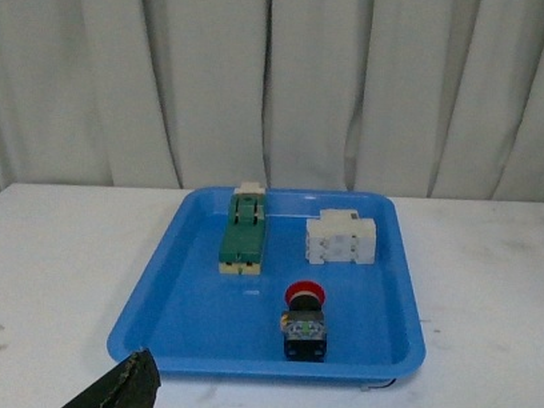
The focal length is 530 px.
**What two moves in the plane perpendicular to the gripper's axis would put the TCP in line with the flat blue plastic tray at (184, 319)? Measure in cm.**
left: 13 centimetres and down: 25 centimetres

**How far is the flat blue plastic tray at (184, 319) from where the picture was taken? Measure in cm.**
approximately 51 centimetres

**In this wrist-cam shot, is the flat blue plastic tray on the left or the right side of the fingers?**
left

